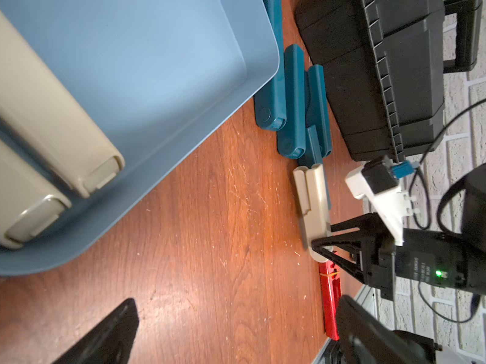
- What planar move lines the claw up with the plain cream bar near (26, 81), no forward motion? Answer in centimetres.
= 9.1 left and 8.6 up
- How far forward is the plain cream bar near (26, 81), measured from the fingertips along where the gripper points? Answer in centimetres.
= 3.3
